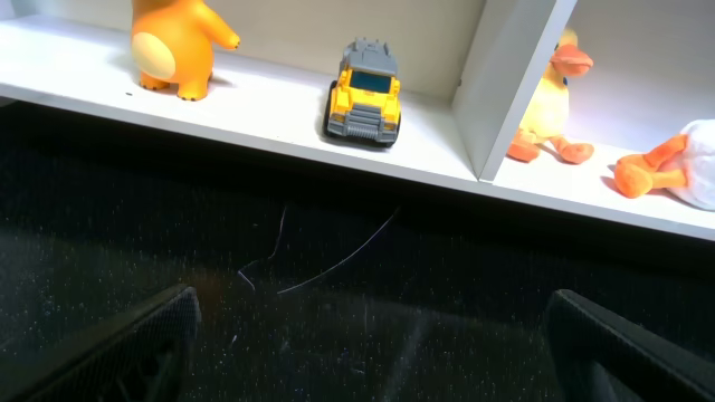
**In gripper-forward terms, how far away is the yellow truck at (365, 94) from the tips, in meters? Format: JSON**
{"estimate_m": 0.229}

